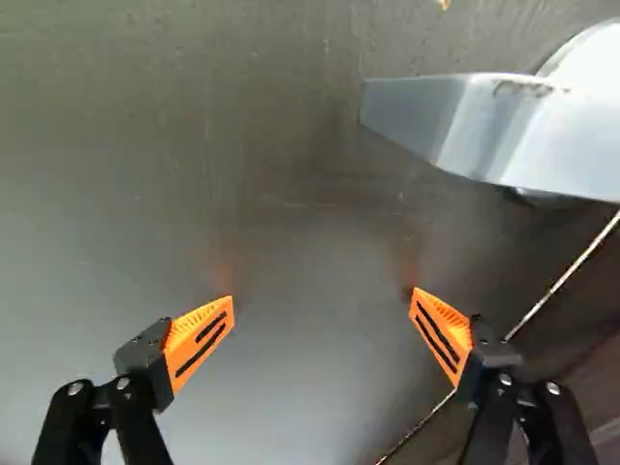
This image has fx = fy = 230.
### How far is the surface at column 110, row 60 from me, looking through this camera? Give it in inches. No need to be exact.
Around 4 in.

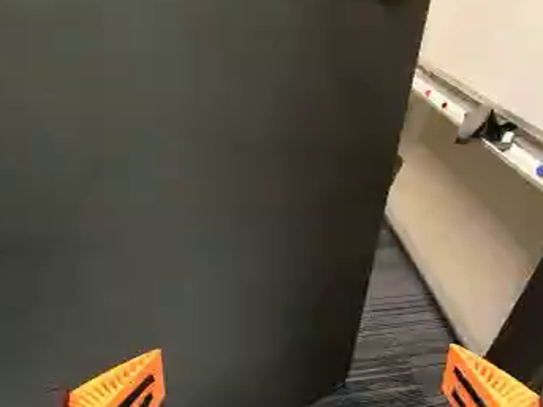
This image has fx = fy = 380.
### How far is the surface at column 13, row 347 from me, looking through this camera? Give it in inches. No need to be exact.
Around 19 in.

